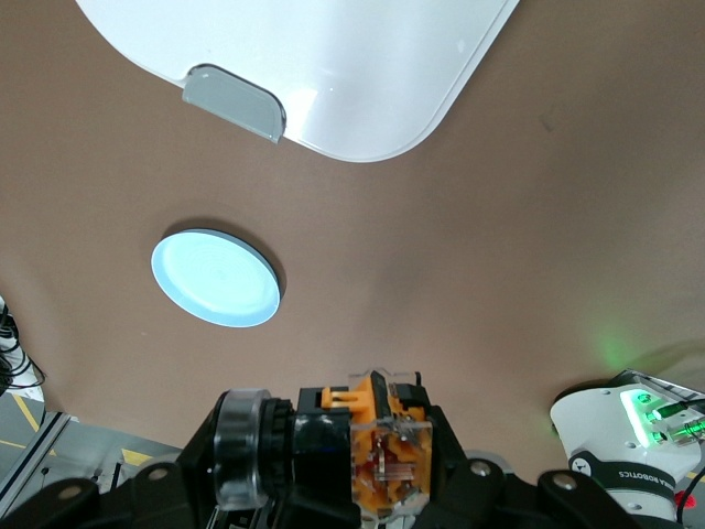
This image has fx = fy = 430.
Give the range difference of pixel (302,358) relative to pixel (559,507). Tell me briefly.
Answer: 0.624 m.
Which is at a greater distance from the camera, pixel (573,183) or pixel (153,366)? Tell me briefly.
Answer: Looks like pixel (153,366).
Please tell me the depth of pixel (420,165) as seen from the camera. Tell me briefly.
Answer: Pixel (420,165) sits about 0.445 m away.
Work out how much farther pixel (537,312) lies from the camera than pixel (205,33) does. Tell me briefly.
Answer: My estimate is 0.322 m.
